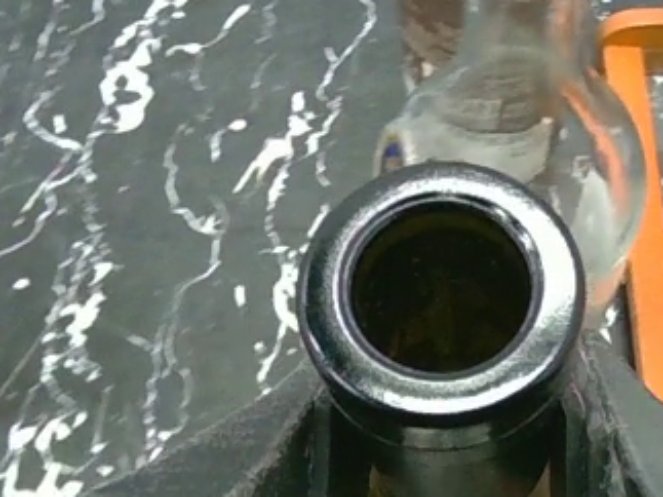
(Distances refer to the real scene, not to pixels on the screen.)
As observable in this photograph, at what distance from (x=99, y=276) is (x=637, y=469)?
0.39 meters

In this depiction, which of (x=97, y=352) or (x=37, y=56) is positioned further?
(x=37, y=56)

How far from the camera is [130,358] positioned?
0.43m

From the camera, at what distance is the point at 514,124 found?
25.3 cm

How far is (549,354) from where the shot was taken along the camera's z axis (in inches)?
3.76

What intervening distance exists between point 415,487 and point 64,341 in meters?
0.34

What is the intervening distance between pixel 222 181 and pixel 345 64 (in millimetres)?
92

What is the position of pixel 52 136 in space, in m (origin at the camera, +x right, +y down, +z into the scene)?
(-0.137, -0.057, 0.488)

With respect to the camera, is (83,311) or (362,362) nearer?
(362,362)

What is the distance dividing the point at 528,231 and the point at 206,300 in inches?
13.47

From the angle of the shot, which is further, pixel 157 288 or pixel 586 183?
pixel 157 288

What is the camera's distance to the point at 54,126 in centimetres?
49.0

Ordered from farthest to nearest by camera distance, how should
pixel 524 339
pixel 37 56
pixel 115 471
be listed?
pixel 37 56, pixel 115 471, pixel 524 339

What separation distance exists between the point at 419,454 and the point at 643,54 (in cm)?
38.2

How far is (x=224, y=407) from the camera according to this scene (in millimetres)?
408

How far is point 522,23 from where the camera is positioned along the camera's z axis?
0.22 m

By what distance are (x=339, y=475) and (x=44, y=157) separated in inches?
15.80

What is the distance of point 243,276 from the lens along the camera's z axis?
1.430ft

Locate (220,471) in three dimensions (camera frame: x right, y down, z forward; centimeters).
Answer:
(-1.0, 2.1, 8.8)

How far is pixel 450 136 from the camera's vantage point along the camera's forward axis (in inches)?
10.35

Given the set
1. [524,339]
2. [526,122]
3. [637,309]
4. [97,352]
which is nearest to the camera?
[524,339]

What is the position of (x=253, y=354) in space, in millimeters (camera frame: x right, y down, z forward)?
(-33, 48, 418)

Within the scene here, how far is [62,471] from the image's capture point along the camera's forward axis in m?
0.41
